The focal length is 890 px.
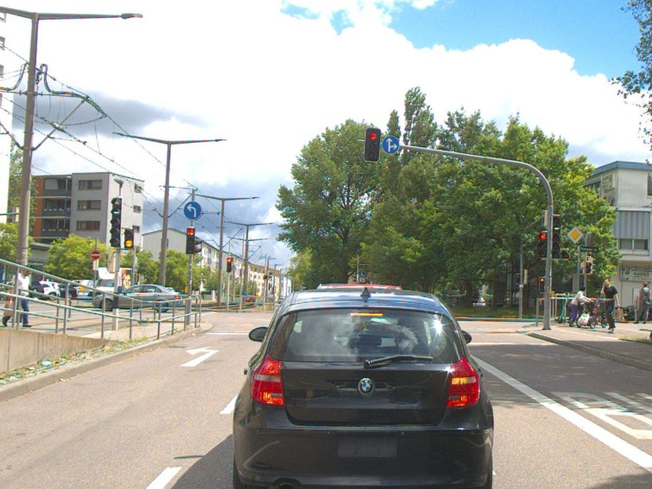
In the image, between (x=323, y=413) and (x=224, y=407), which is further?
(x=224, y=407)

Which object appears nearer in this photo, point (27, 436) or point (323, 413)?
point (323, 413)

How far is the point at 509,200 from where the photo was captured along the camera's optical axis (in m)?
59.8

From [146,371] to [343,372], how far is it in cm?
986

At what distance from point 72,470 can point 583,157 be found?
54251 millimetres

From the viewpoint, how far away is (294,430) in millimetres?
5295

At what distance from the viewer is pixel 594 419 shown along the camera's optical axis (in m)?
9.79

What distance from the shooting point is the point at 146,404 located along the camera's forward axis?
35.2ft

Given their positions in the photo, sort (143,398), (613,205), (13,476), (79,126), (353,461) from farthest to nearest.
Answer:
(613,205), (79,126), (143,398), (13,476), (353,461)

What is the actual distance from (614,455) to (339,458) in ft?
11.9

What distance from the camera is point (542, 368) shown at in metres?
16.2

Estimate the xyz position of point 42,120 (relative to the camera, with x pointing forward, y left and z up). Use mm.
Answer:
(24815, 7724, 3229)

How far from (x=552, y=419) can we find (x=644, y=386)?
163 inches

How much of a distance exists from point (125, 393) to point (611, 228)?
179 ft

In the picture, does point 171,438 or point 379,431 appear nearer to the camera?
point 379,431

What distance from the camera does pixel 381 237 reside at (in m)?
72.2

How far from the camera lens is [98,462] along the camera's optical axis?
733 centimetres

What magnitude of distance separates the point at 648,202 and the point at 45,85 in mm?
45851

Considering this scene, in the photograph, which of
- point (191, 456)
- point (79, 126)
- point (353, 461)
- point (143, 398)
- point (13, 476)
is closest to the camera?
point (353, 461)

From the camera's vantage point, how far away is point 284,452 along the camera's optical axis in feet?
17.2

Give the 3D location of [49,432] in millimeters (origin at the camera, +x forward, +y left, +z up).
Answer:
(8686, 2672, -1733)

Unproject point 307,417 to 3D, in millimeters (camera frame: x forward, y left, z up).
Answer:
(5340, 107, -997)

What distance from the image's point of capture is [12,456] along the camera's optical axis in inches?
296
